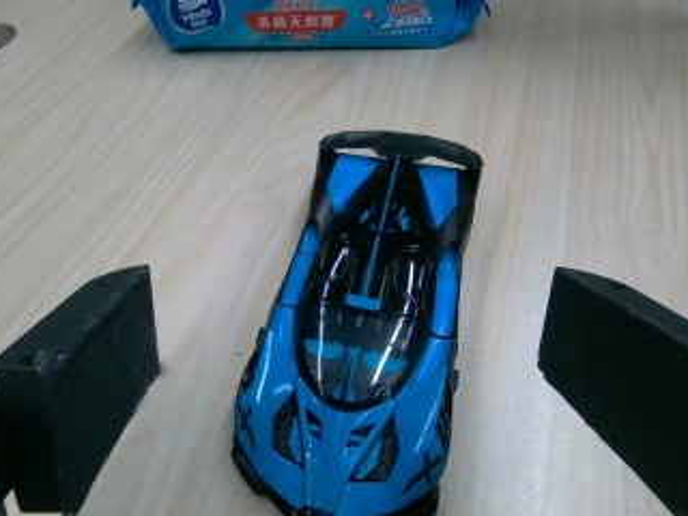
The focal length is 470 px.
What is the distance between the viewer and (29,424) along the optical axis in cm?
5.8

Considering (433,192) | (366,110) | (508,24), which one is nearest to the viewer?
(433,192)

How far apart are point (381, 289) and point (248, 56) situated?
8.37 inches

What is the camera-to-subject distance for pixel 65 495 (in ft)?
0.201

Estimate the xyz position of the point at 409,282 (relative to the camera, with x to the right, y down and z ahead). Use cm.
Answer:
(2.3, 0.9, 16.8)

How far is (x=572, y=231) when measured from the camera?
214 millimetres

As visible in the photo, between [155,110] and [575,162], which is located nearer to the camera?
[575,162]

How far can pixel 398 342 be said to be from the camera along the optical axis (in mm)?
156

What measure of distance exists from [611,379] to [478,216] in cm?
14.6

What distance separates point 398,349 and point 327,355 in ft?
0.077

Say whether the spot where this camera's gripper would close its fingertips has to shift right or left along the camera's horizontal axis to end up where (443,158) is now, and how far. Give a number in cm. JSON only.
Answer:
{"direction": "right", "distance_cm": 4.0}

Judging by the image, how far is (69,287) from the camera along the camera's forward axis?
0.646 feet

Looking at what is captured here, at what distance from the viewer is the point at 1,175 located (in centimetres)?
24.0

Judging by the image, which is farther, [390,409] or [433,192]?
[433,192]

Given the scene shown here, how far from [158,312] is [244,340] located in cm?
4.0

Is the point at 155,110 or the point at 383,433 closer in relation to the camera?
the point at 383,433

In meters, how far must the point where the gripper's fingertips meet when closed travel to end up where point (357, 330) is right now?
0.048

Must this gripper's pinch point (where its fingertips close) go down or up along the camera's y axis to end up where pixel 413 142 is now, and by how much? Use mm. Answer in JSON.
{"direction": "up", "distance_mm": 57}

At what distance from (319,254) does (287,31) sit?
186 mm

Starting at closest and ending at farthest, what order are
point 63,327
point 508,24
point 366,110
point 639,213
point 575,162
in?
point 63,327, point 639,213, point 575,162, point 366,110, point 508,24

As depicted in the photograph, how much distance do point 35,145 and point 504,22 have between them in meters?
0.307

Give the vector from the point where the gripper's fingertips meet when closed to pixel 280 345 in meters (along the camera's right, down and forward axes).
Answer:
(-0.022, 0.022, 0.043)

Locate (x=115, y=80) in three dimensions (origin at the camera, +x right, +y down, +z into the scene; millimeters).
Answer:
(-149, -115, 292)

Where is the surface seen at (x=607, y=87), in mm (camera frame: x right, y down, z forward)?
(149, -97, 277)

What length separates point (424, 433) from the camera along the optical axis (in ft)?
0.467

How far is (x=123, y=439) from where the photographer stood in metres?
0.159

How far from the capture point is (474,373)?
0.175 m
